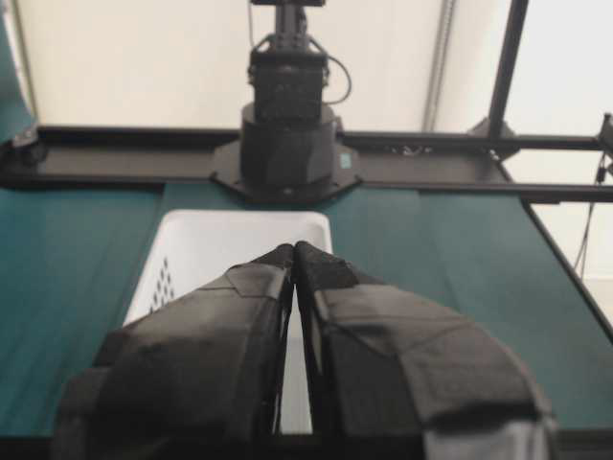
Taking the spot at column 260, row 149 as the reference, how far behind it is the spot at column 233, row 91 in depth?
That's about 2.1 ft.
Taking the spot at column 448, row 208 as the reference, how far behind it is the spot at column 538, row 31 in depth?
That's about 1.9 ft.
Taking the spot at column 520, row 319 as the reference, how far behind it is the spot at column 592, row 71 in depth?
That's about 2.7 ft.
